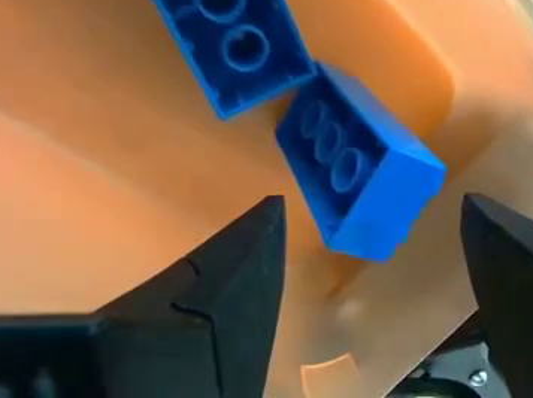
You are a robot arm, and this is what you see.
The blue block located at (369, 173) lies ahead of the gripper tips, along the gripper axis, by seventeen millimetres.
